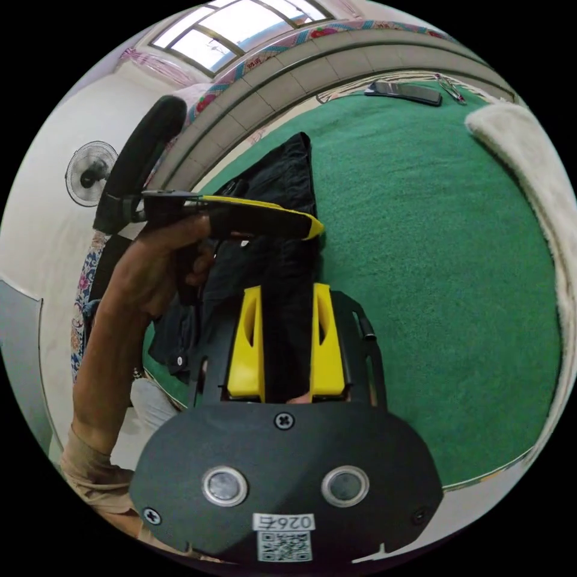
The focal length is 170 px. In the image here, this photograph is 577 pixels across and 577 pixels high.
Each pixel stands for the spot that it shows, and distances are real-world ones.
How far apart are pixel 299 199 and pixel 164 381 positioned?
0.61 m

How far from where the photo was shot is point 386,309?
14.6 cm

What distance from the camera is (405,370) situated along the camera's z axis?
0.402 feet

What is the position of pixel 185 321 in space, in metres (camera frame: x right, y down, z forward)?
(-0.237, 0.065, 0.337)

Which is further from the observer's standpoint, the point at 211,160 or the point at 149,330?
the point at 211,160

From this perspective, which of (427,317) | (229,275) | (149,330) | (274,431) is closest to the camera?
(274,431)

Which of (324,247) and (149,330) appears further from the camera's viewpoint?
(149,330)

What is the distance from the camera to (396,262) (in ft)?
0.49

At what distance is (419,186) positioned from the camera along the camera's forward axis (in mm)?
143

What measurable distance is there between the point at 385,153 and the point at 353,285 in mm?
211

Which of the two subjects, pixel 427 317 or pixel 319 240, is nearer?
pixel 427 317

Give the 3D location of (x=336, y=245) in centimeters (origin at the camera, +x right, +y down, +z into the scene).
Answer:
(5.5, -5.5, 19.1)

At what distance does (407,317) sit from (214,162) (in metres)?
1.53

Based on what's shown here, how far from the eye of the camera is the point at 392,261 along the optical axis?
0.15 meters

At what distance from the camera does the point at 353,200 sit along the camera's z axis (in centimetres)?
19.0

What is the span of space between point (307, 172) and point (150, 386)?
0.78 metres

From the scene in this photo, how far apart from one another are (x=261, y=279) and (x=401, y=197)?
0.691 ft

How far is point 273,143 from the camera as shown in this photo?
34.6cm

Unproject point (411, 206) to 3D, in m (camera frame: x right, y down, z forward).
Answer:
(0.137, -0.097, 0.147)

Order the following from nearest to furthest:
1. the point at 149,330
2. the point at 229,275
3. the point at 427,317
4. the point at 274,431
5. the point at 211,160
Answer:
the point at 274,431 < the point at 427,317 < the point at 229,275 < the point at 149,330 < the point at 211,160

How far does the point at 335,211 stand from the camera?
0.661ft

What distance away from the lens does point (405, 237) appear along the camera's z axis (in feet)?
0.48

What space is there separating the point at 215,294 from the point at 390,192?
31.3cm
